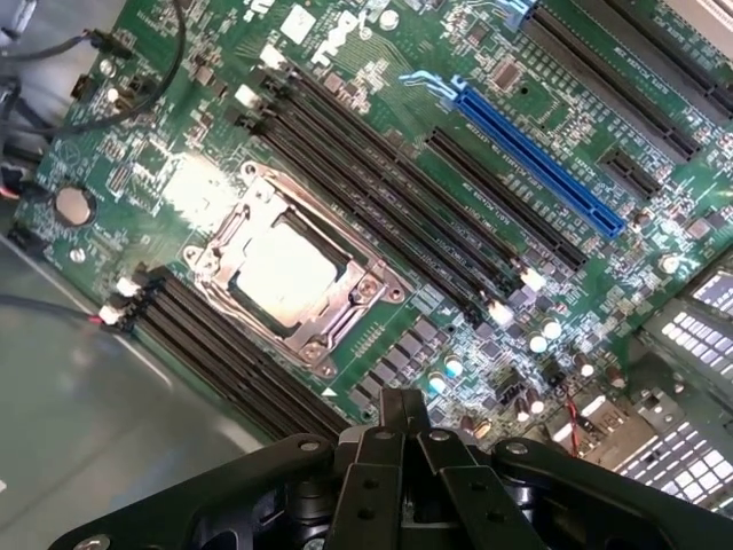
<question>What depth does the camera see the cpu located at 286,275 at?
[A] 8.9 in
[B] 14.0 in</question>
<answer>[A] 8.9 in</answer>
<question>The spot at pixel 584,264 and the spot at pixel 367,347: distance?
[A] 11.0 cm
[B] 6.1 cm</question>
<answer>[A] 11.0 cm</answer>
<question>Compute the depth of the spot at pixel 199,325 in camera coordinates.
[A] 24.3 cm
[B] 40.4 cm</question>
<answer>[A] 24.3 cm</answer>
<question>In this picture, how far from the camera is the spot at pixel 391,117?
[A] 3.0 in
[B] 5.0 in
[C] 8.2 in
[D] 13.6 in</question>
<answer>[C] 8.2 in</answer>
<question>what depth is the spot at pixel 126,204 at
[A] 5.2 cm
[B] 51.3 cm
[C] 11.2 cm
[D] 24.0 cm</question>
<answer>[D] 24.0 cm</answer>
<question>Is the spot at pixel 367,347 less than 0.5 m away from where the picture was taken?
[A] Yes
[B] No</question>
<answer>[A] Yes</answer>
